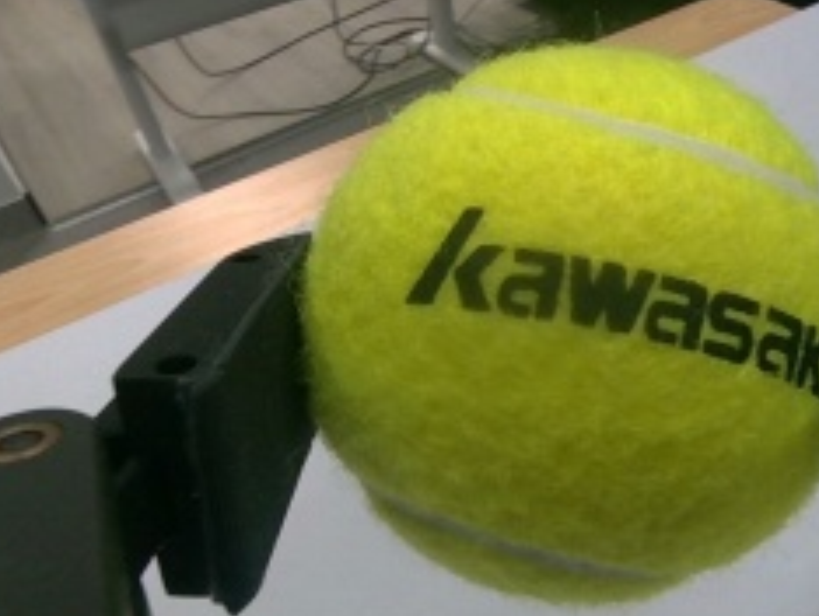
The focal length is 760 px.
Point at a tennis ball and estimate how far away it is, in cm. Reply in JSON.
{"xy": [582, 285], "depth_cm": 6.0}
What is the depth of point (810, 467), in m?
0.07
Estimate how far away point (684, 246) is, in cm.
6.1
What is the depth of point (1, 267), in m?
1.51
